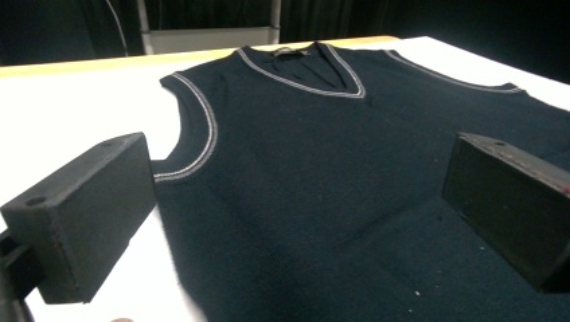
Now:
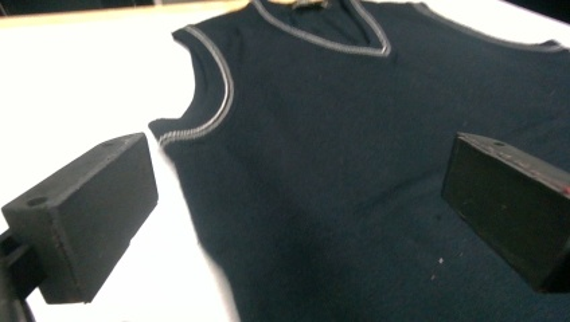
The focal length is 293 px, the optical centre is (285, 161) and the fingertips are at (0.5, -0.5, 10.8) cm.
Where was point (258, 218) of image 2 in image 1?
[238, 256]
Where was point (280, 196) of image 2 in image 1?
[260, 234]
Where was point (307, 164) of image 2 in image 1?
[287, 202]
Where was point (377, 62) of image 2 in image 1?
[353, 104]
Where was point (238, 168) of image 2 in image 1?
[220, 207]
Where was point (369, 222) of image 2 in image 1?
[346, 256]
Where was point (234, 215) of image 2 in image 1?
[215, 254]
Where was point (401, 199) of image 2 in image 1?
[378, 233]
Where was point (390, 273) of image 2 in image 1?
[368, 307]
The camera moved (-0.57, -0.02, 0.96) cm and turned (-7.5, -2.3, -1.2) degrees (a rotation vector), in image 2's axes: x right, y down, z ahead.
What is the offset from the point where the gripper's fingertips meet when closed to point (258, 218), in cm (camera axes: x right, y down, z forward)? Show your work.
In image 1: (238, 256)
Lens distortion: small
With the camera's turn undone = (238, 256) rotated by (7.5, 2.3, 1.2) degrees = (250, 214)
Disparity in x = 250 − 258 = -8 px, too small to triangulate
Depth by eye ≈ 16.6 cm
Right of the camera = (x − centre x) × depth ÷ focal length = (258 − 285) × 16.6 ÷ 293 = -1.5 cm
Down from the camera = (y − centre y) × depth ÷ focal length = (218 − 161) × 16.6 ÷ 293 = 3.2 cm
Offset = (right, down, depth) − fingertips = (-1.5, 3.2, 16.6) − (0.5, -0.5, 10.8) = (-2.0, 3.7, 5.8) cm
Would the fingertips close on that exact spot? no
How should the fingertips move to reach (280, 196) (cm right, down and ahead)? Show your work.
In image 1: (260, 234)
Lens distortion: small
With the camera's turn undone = (260, 234) rotated by (7.5, 2.3, 1.2) degrees = (271, 194)
Disparity in x = 271 − 280 = -9 px, too small to triangulate
Depth by eye ≈ 17.8 cm
Right of the camera = (x − centre x) × depth ÷ focal length = (280 − 285) × 17.8 ÷ 293 = -0.3 cm
Down from the camera = (y − centre y) × depth ÷ focal length = (196 − 161) × 17.8 ÷ 293 = 2.1 cm
Offset = (right, down, depth) − fingertips = (-0.3, 2.1, 17.8) − (0.5, -0.5, 10.8) = (-0.8, 2.6, 7.0) cm
Would the fingertips close on that exact spot? no
